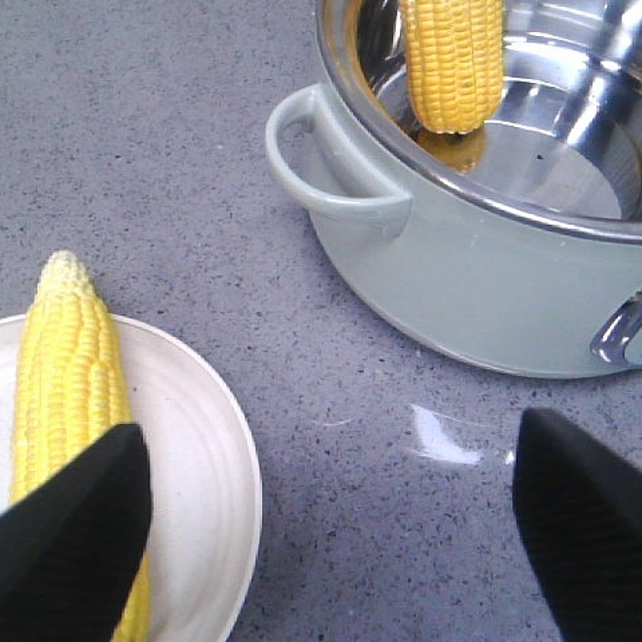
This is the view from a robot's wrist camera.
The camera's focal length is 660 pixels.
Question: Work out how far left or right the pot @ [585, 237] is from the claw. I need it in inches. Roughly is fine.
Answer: Right 4 inches.

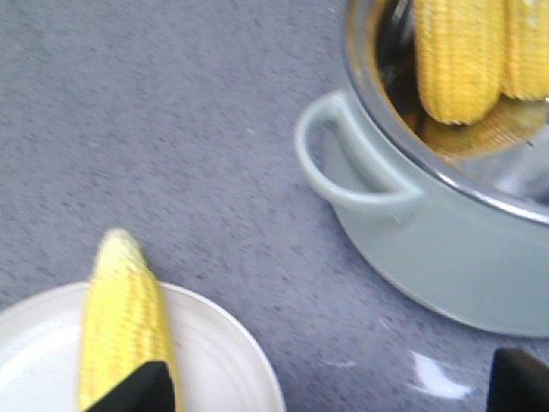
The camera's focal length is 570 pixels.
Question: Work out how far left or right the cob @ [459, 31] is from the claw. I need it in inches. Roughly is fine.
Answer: Right 3 inches.

